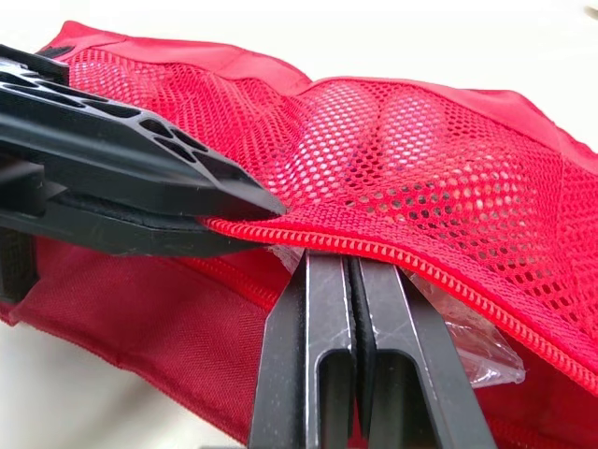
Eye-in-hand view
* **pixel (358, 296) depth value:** 6.8 centimeters.
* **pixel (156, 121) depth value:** 9.5 centimeters.
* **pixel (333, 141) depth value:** 13.0 centimeters.
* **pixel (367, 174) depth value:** 11.6 centimeters.
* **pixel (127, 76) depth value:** 17.8 centimeters.
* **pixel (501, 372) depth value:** 9.8 centimeters.
